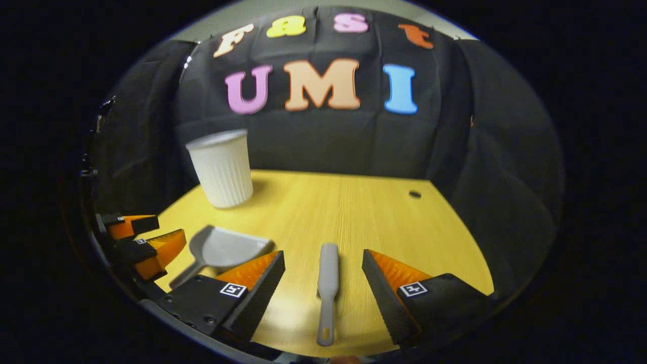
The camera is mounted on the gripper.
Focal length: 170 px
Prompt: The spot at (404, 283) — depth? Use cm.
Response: about 8.4 centimetres

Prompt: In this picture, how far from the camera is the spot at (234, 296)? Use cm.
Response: about 6.2 centimetres

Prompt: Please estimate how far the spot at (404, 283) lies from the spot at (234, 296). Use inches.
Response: about 4.0 inches

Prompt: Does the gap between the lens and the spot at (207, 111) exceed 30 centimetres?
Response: yep

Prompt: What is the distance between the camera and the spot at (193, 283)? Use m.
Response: about 0.062 metres

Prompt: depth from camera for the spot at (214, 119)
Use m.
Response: about 0.559 metres

